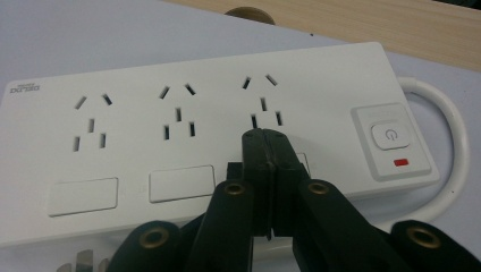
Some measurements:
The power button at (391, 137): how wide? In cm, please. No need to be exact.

2 centimetres

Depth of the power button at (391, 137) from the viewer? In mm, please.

118 millimetres

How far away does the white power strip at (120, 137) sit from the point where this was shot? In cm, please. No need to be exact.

12 centimetres

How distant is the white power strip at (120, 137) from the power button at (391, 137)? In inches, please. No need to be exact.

5 inches

